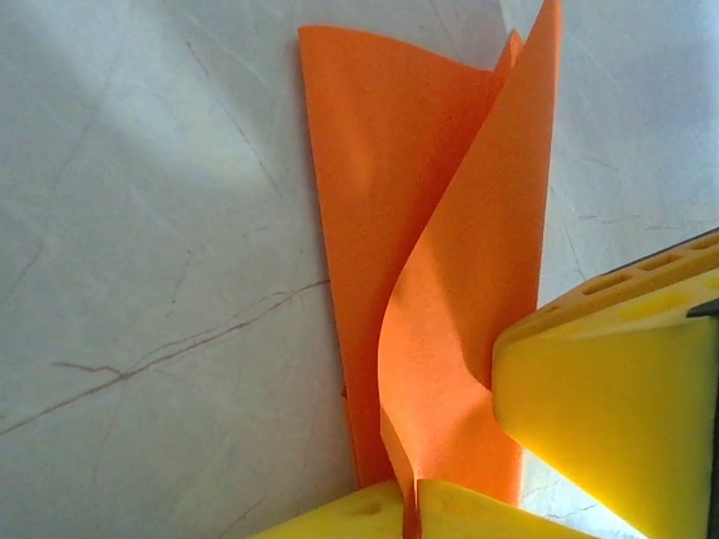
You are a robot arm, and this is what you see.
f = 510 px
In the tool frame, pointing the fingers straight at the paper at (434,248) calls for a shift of 0.4 cm to the right and 4.2 cm up.
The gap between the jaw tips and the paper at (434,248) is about 4.7 cm.
